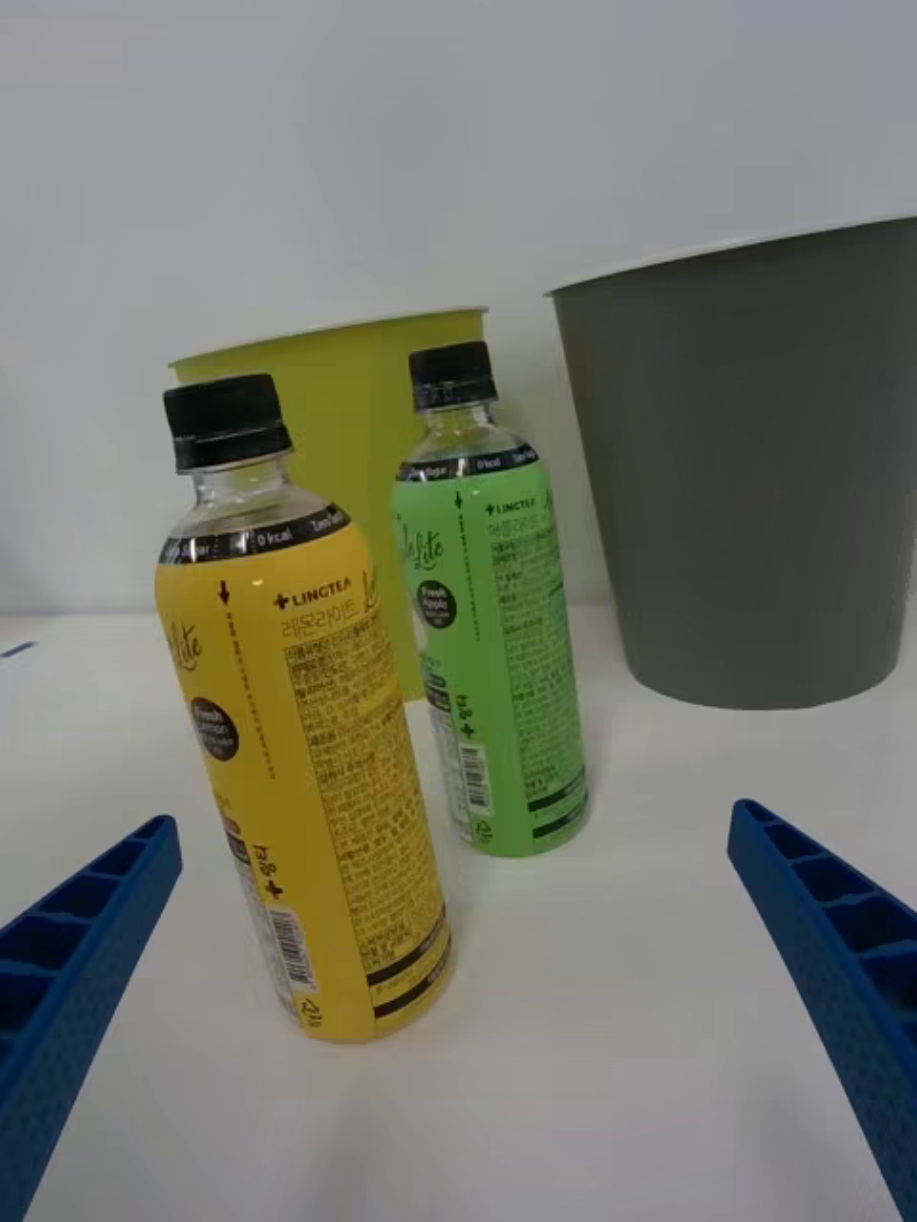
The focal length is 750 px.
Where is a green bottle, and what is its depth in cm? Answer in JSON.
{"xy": [476, 527], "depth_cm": 26.8}
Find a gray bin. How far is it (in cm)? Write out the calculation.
Pixel: (753, 464)
Opposite edges: (733, 250), (812, 703)
Size in pixels = sqrt((812 - 733)**2 + (703 - 250)**2) = 460 px
Physical size ~ 22.8 cm
Depth = focal length * physical size / size in pixels = 750 * 22.8 / 460 = 37.2 cm
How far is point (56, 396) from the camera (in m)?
0.729
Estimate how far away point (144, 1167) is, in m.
0.214
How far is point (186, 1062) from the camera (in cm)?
24.6
